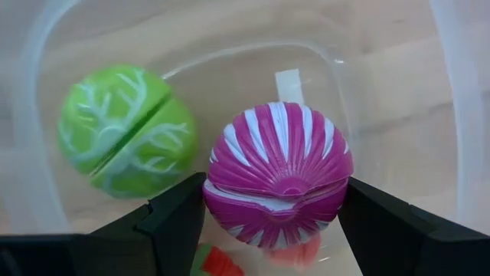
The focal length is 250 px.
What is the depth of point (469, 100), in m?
0.138
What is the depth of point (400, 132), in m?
0.139
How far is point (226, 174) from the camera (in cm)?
8.1
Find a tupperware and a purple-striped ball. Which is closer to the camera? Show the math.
Tupperware: pixel (459, 115), depth ≈ 13.9 cm
Purple-striped ball: pixel (277, 172), depth ≈ 7.6 cm
Comparison: 7.6 < 13.9
Closer: purple-striped ball
